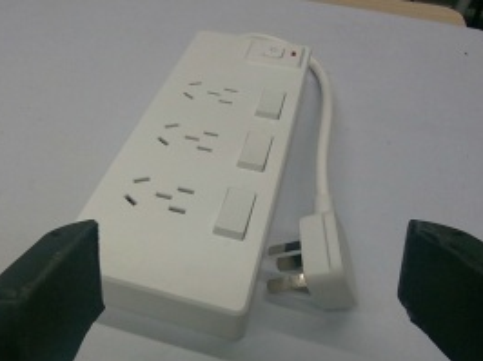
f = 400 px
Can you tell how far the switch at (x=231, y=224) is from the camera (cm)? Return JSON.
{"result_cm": 17.7}
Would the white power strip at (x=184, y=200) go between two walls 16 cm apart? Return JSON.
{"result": true}
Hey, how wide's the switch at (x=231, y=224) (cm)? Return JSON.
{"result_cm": 1.3}
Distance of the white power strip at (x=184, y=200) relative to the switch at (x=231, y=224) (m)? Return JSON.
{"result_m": 0.027}
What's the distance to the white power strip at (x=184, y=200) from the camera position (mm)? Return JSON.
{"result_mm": 189}
